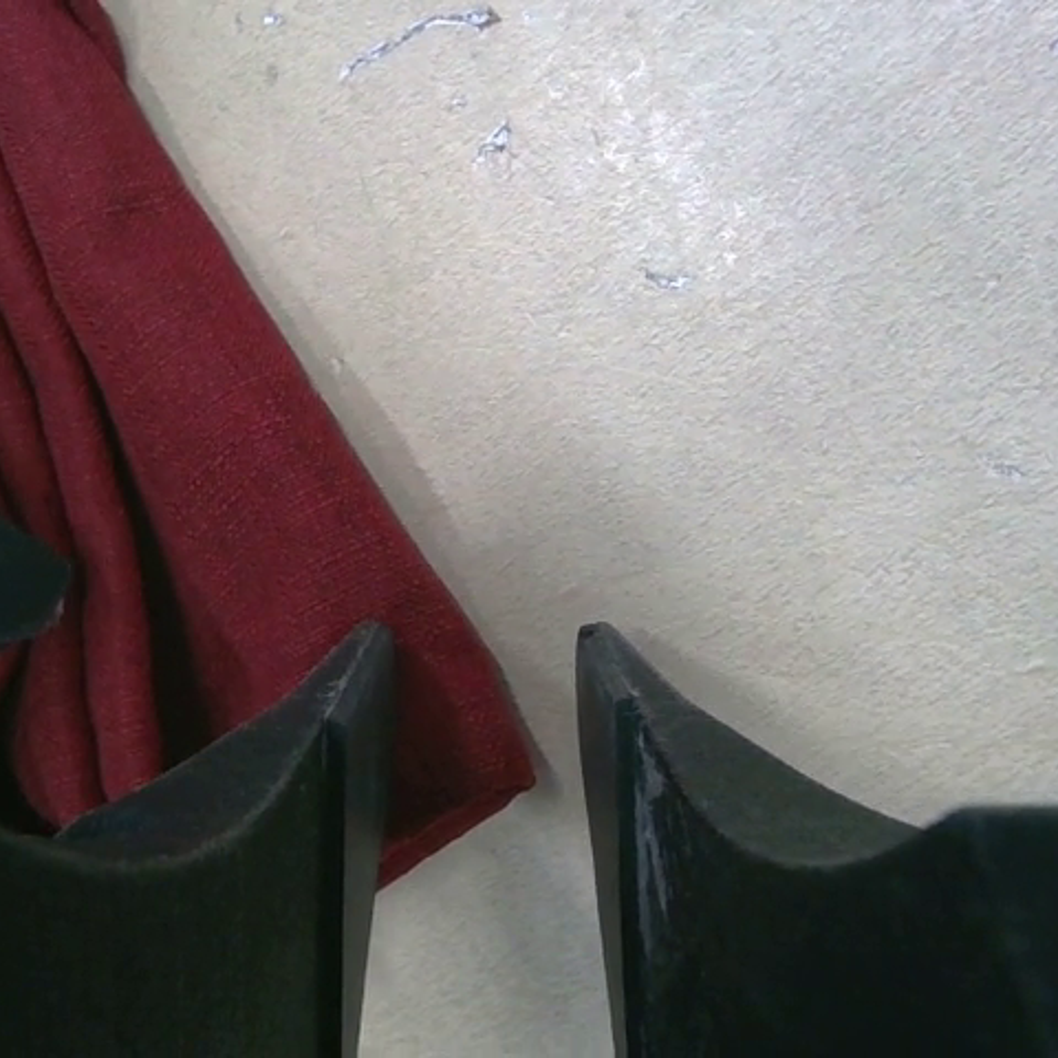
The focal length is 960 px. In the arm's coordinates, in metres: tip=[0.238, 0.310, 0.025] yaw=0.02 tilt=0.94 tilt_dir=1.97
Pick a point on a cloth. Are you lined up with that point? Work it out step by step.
Cloth: pixel (51, 325)
Going straight down, the gripper lands at: (519, 632)
Error right in the image ≈ -0.093 m
Error up in the image ≈ 0.056 m
Image right, in the arm's axes = (cos(yaw), sin(yaw)) = (cos(0.02), sin(0.02)) = (1.000, 0.020)
Image up, in the arm's axes = (-sin(yaw), cos(yaw)) = (-0.020, 1.000)
Move = error right * image right + error up * image up = -0.093 * (1.000, 0.020) + 0.056 * (-0.020, 1.000) = (-0.094, 0.054) m
New position = tip + move = (0.238, 0.310) + (-0.094, 0.054) = (0.144, 0.364) m
Length of the move = sqrt((-0.094)^2 + 0.054^2) = 0.108 m
Lined up (within 0.02 m)? 0.108 >= 0.02, so no
